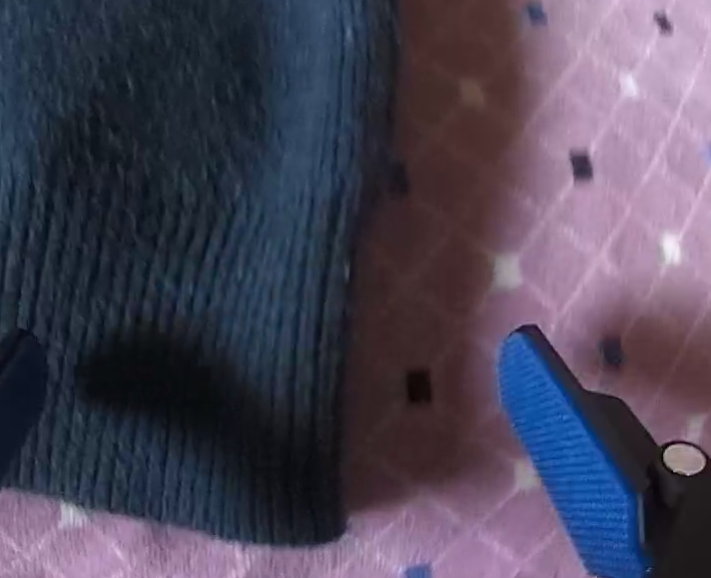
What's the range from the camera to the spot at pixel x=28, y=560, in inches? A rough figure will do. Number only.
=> 5
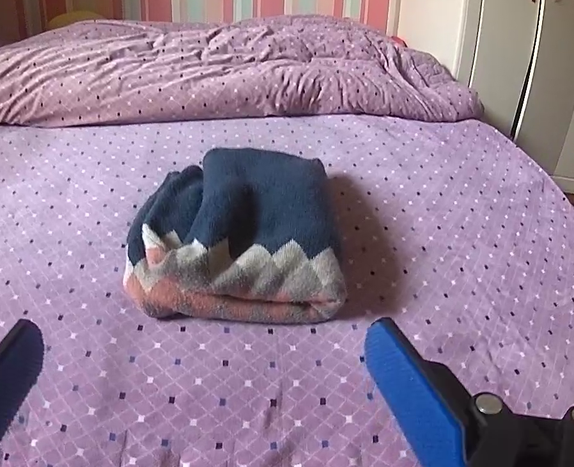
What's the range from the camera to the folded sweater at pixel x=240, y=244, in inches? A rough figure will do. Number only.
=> 19
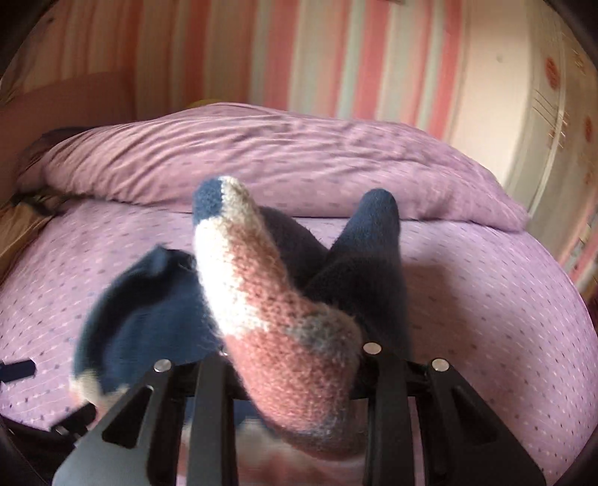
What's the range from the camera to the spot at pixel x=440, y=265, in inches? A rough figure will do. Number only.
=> 16
